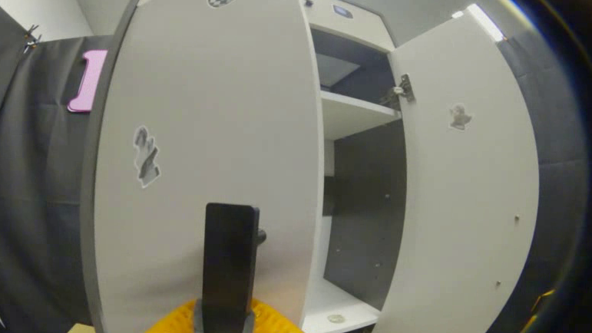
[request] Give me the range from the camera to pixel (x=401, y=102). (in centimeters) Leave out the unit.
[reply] 46.1
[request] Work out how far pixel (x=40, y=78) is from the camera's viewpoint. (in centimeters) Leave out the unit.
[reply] 51.3
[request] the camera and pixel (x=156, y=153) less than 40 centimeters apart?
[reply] Yes
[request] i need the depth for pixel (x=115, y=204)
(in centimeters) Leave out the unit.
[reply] 20.3
